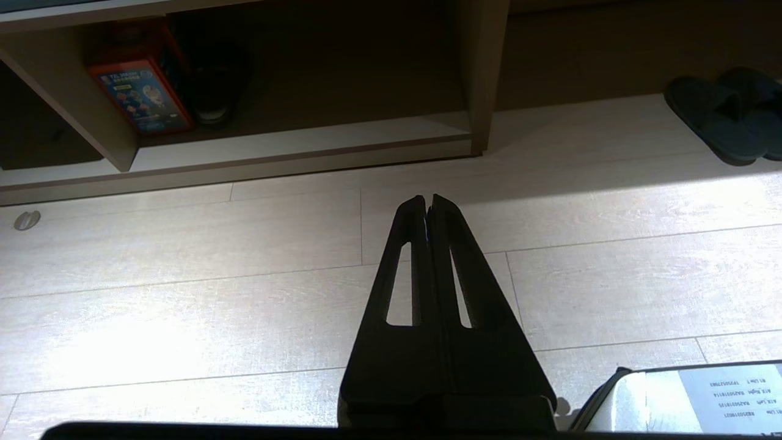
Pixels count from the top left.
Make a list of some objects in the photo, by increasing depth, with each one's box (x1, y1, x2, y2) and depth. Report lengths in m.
red box: [88, 33, 196, 136]; 0.831 m
dark slipper: [664, 77, 767, 166]; 0.893 m
round metal disc: [14, 210, 40, 231]; 0.958 m
wooden shelf cabinet: [0, 0, 782, 205]; 0.991 m

